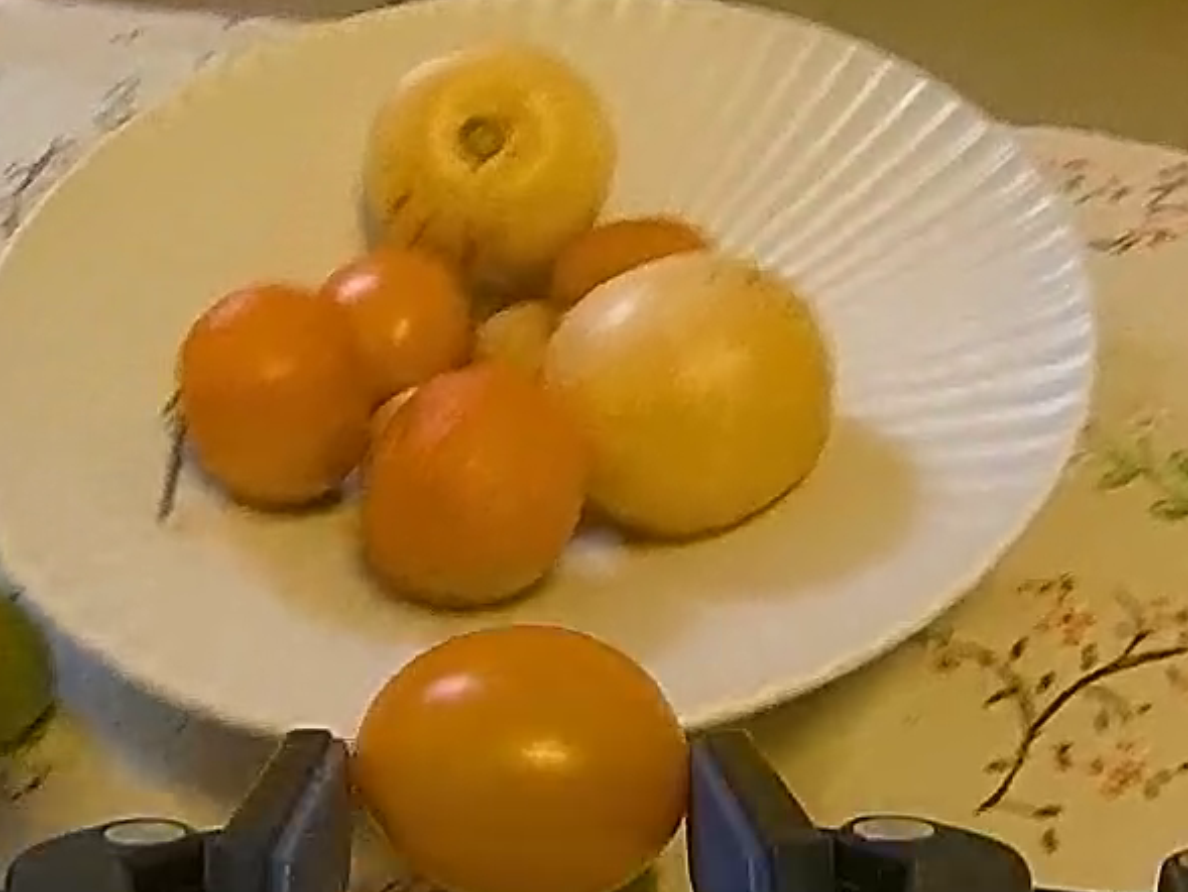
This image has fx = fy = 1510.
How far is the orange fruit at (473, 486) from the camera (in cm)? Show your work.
True size ≈ 3.5 cm
Edges: (364, 486), (583, 486)
Size in the image = 583 − 364 = 219 px
Distance from the camera = focal length × true size / size in the image = 1510 × 3.5 / 219 = 24.1 cm
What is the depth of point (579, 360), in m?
0.25
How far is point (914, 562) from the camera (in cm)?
22.1
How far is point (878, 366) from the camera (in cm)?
27.3
